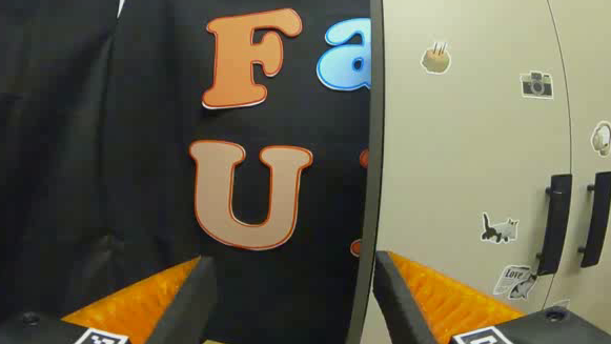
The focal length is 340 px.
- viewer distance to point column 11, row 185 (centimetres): 53.9
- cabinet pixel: column 469, row 142
